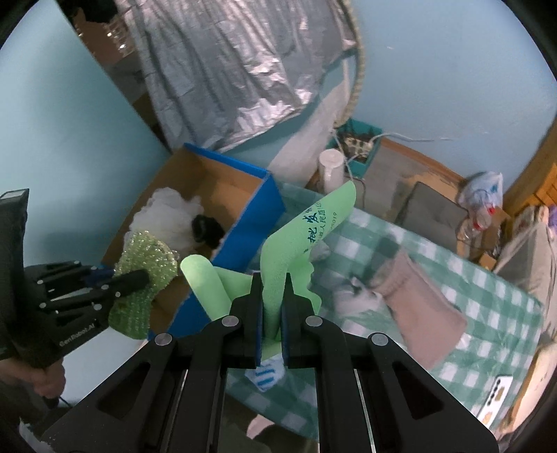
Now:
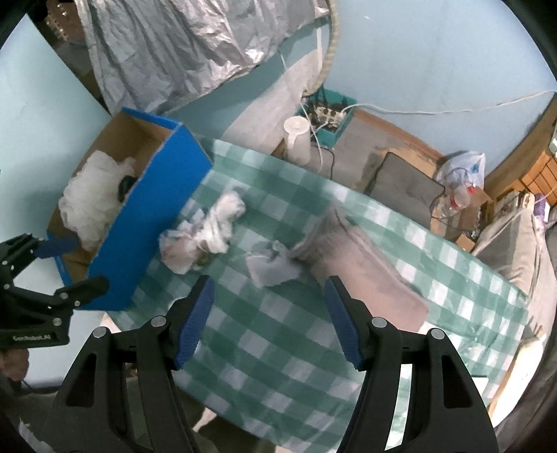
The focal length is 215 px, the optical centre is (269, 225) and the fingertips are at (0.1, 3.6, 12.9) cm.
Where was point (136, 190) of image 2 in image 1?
[231, 234]
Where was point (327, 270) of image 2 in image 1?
[398, 300]
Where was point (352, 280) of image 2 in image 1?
[415, 305]
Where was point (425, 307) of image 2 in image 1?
[464, 321]
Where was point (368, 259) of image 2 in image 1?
[426, 288]
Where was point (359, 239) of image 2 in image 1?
[420, 273]
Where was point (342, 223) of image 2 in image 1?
[408, 262]
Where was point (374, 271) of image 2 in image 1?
[430, 297]
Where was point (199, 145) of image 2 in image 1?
[278, 191]
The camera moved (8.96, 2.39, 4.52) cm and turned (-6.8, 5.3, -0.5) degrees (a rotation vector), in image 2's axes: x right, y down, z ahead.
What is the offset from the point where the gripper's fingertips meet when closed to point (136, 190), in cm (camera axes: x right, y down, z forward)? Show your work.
Same point in image 1: (231, 234)
Lens distortion: too large to triangulate
Depth ≈ 22.8 cm
Right of the camera ≈ -16.6 cm
Down from the camera ≈ -4.4 cm
Offset = (right, down, depth) − fingertips = (-16.6, -4.4, 22.8) − (0.1, 3.6, 12.9) = (-16.7, -8.0, 9.9) cm
If I closed now, would that point be between the fingertips? no
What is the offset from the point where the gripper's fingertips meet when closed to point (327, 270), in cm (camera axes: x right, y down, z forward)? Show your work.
Same point in image 1: (398, 300)
Lens distortion: too large to triangulate
Depth ≈ 21.6 cm
Right of the camera ≈ 6.0 cm
Down from the camera ≈ 4.8 cm
Offset = (right, down, depth) − fingertips = (6.0, 4.8, 21.6) − (0.1, 3.6, 12.9) = (5.9, 1.2, 8.7) cm
If I closed now, would that point be between the fingertips? no
